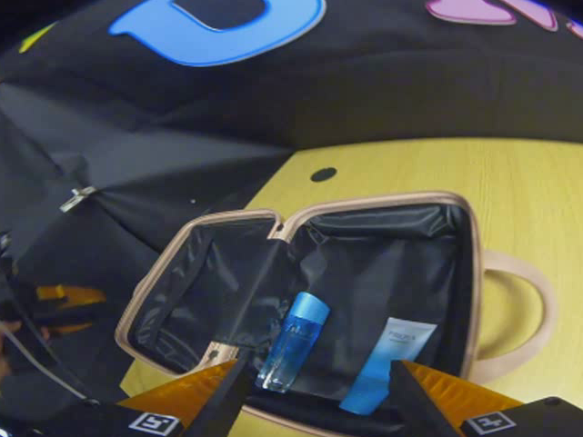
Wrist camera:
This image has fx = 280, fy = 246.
- distance from camera to the spot at (308, 199): 49 centimetres
- farthest of the spot at (301, 197) and the spot at (482, 293): the spot at (301, 197)
- the spot at (488, 213) camera range: 29 centimetres
- extra camera distance the spot at (366, 227) compared to the spot at (226, 326): 6 centimetres
